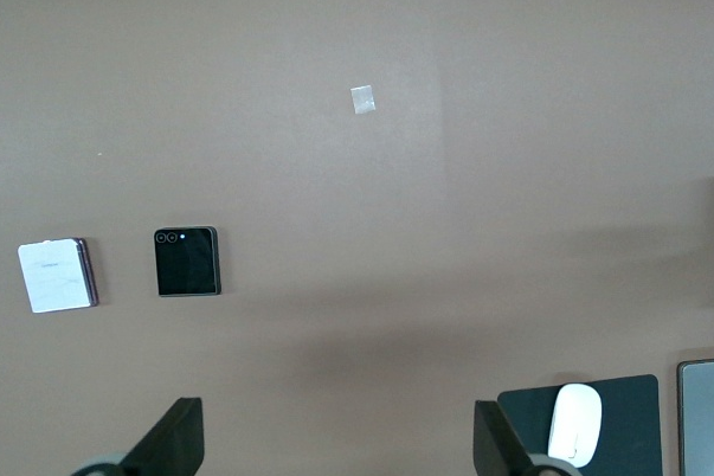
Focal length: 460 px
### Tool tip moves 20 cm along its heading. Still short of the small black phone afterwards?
Yes

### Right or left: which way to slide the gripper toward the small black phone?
Left

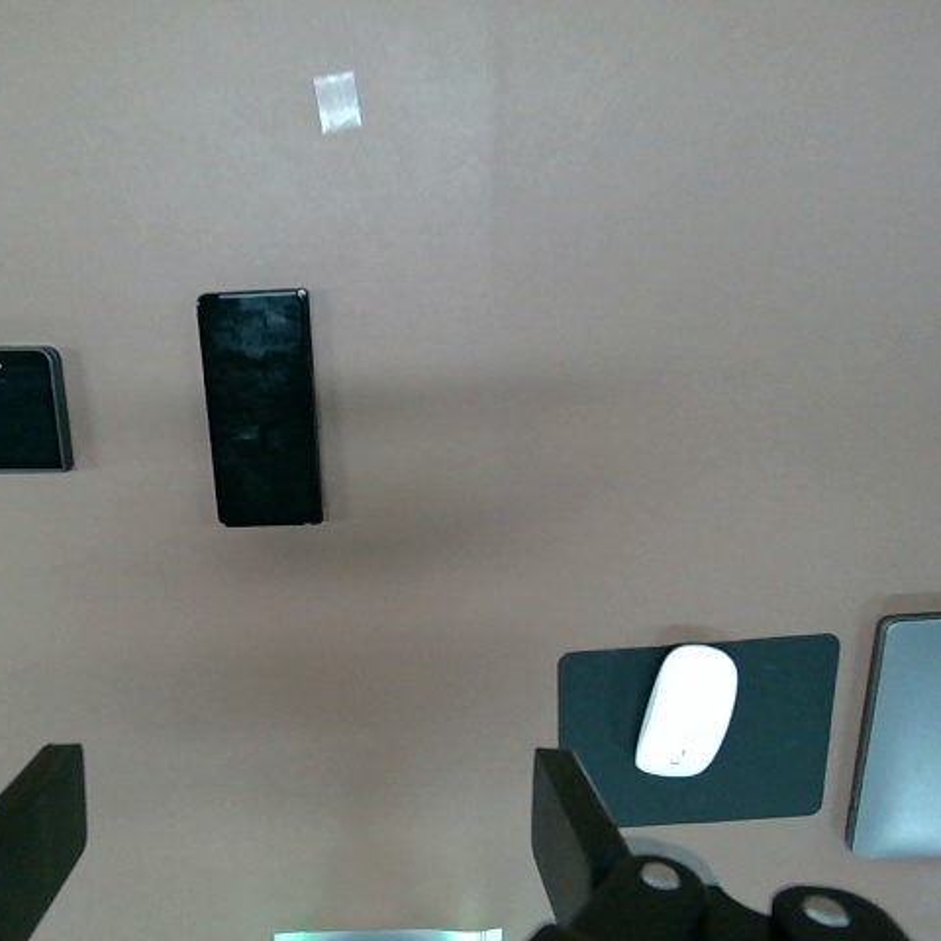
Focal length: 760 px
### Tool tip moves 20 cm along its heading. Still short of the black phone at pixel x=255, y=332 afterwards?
Yes

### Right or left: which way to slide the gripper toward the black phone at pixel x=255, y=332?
Left

